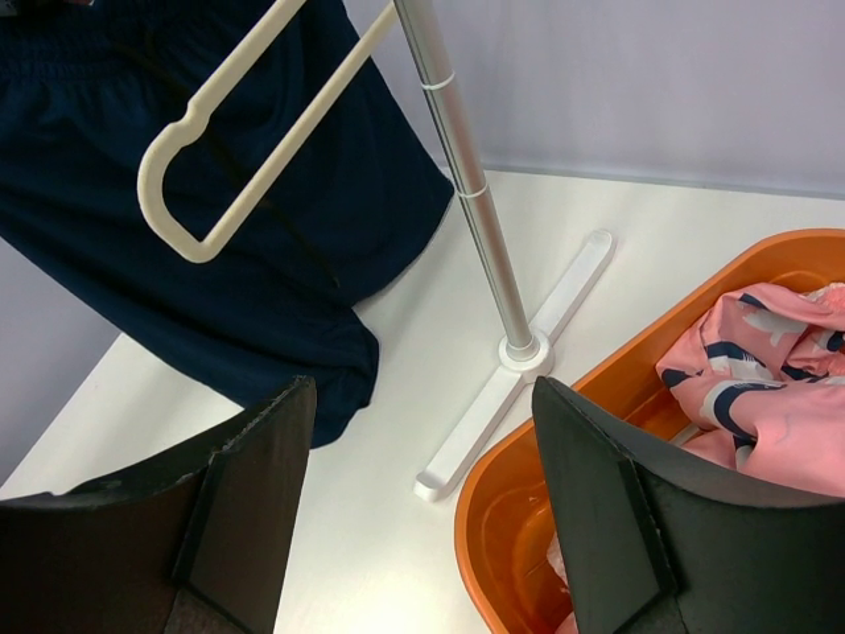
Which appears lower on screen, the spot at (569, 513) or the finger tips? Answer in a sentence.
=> The spot at (569, 513) is lower in the picture.
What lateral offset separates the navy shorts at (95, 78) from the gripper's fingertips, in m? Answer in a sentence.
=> Centering the tool tip on the navy shorts at (95, 78) calls for a sideways translation of 0.211 m left.
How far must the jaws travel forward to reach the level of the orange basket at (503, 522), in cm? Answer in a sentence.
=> Moving straight along its axis, the tool tip reaches the level of the orange basket at (503, 522) after 6.0 cm.
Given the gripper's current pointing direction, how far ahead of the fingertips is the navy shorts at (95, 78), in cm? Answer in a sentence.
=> The remaining forward travel before the fingers are even with the navy shorts at (95, 78) is 25.1 cm.
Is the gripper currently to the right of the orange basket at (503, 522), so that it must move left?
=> no
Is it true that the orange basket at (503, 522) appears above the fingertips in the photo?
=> No.
